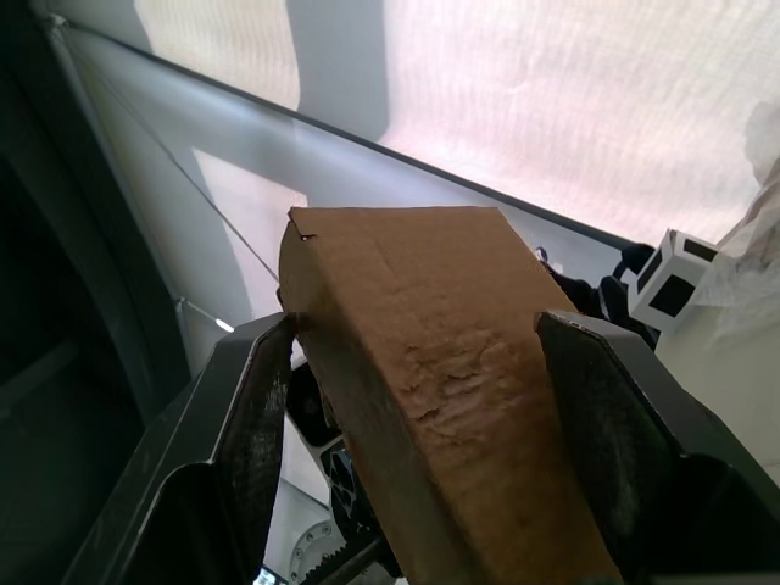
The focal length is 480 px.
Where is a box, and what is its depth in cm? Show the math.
Position in the image: (659, 295)
Edges: (647, 323), (689, 235)
Span in pixels = √((689 − 647)² + (323 − 235)²) = 98 px
True span ≈ 13.3 cm
Depth = focal length × true span / span in pixels = 480 × 13.3 / 98 = 65.1 cm
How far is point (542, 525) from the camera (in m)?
0.078
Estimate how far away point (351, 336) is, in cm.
9.3
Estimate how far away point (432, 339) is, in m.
0.096
